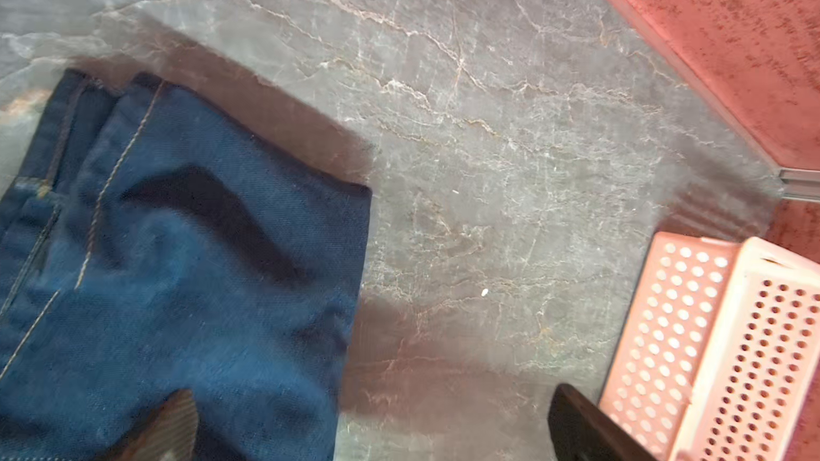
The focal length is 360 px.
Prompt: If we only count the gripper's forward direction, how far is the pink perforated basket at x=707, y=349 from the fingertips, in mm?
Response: 184 mm

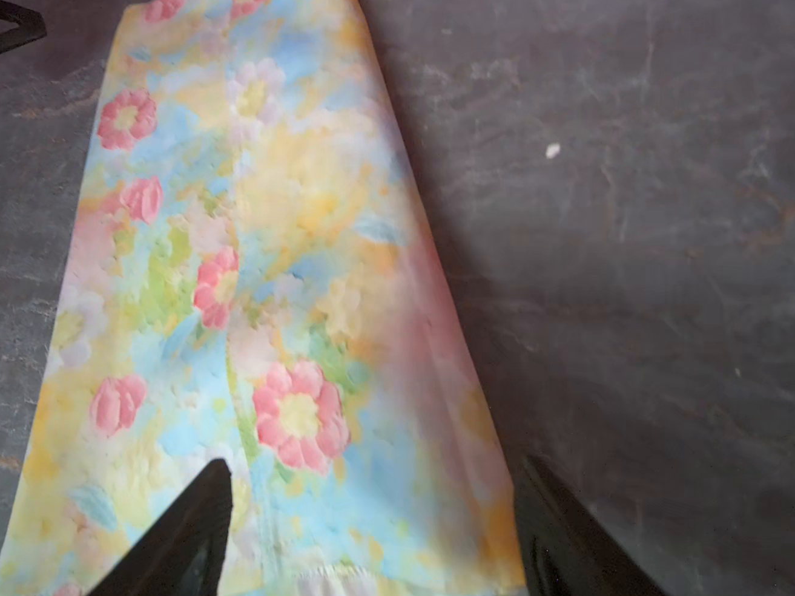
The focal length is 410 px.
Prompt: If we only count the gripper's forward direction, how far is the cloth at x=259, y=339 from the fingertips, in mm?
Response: 81 mm

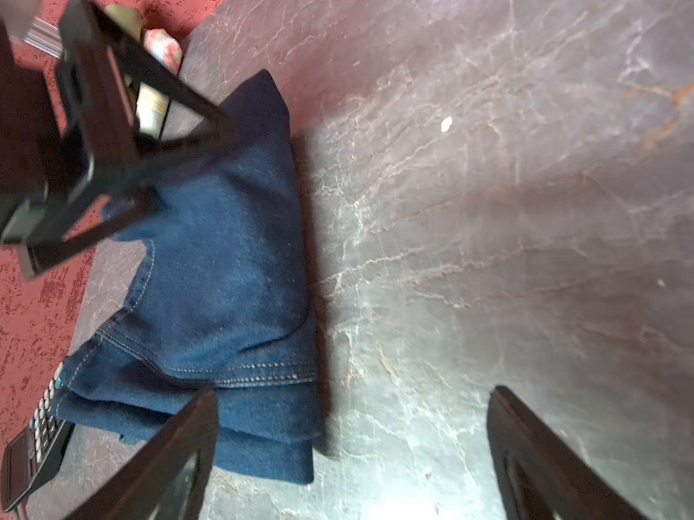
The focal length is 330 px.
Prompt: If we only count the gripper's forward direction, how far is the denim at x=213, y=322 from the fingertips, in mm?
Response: 91 mm

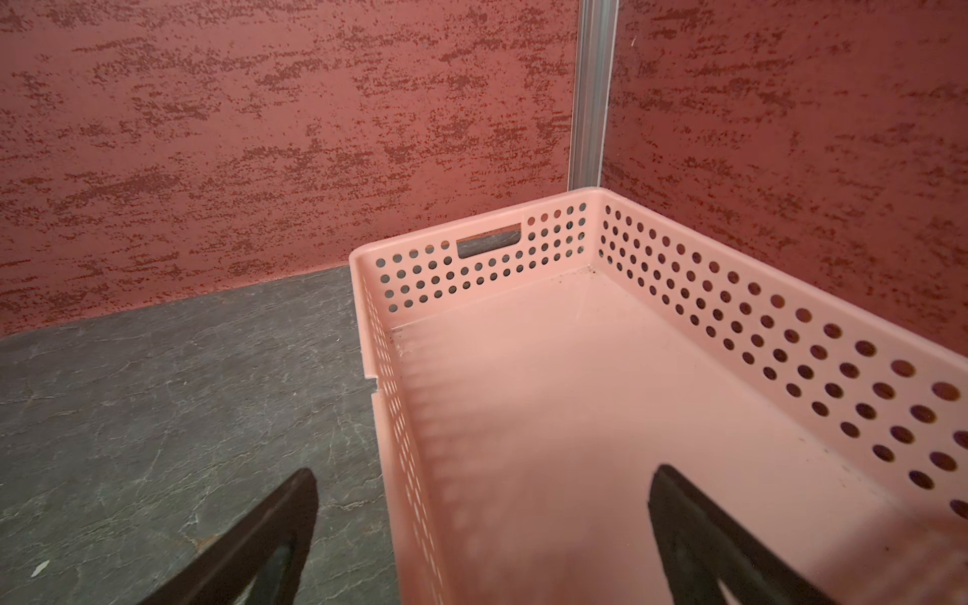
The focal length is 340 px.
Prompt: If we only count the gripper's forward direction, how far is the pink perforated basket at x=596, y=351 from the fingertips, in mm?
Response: 172 mm

